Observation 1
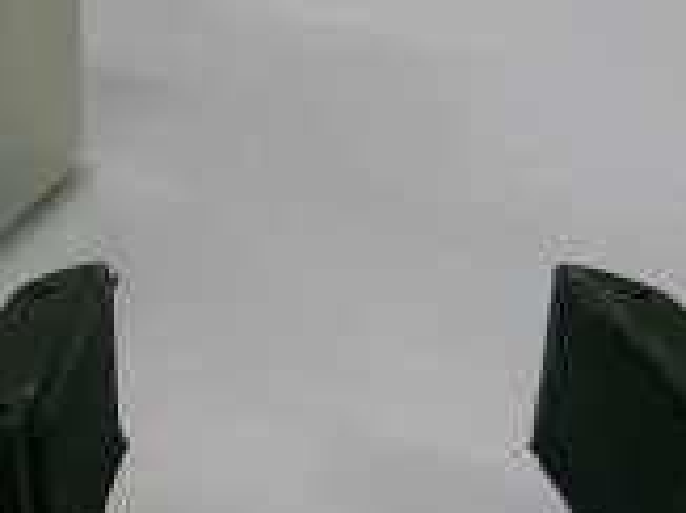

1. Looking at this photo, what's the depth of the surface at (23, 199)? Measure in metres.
0.20m.
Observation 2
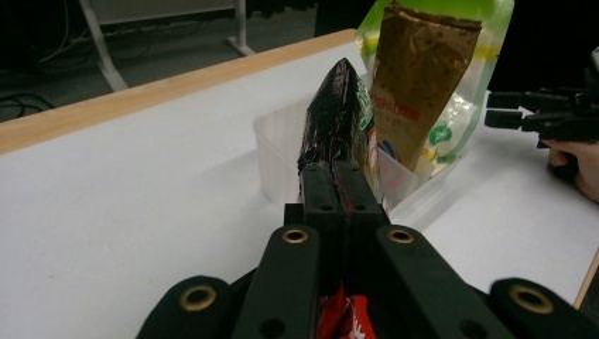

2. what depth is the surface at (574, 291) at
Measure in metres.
0.31m.
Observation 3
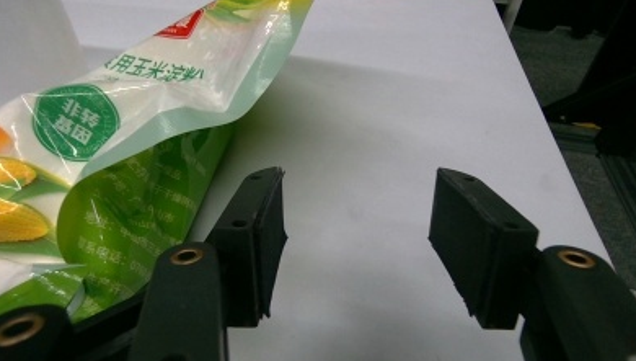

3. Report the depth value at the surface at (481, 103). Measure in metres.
0.21m.
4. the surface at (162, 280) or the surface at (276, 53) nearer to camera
The surface at (162, 280).
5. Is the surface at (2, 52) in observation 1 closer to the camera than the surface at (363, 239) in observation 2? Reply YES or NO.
NO.
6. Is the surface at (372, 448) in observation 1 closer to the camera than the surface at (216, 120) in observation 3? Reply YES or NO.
NO.
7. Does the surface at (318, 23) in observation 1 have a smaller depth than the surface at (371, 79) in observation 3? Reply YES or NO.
NO.
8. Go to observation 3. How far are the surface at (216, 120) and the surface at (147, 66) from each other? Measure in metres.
0.07m.
